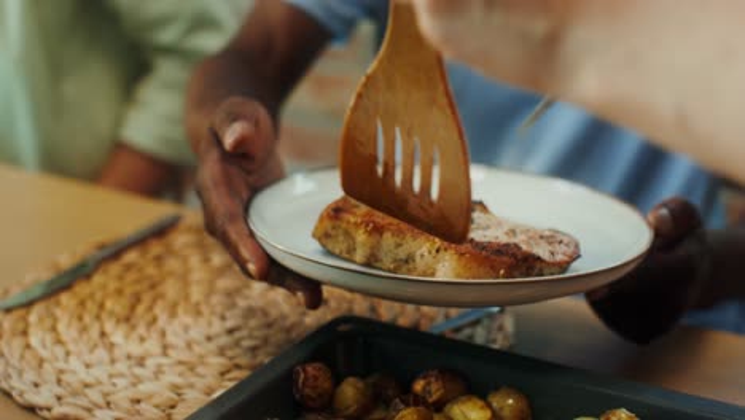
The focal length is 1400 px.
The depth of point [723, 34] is 676 millimeters.
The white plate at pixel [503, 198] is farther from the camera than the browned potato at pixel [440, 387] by 157 millimeters.
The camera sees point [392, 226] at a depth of 860 millimeters.
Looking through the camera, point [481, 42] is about 721 millimeters away.
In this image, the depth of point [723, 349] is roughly 974 millimeters.
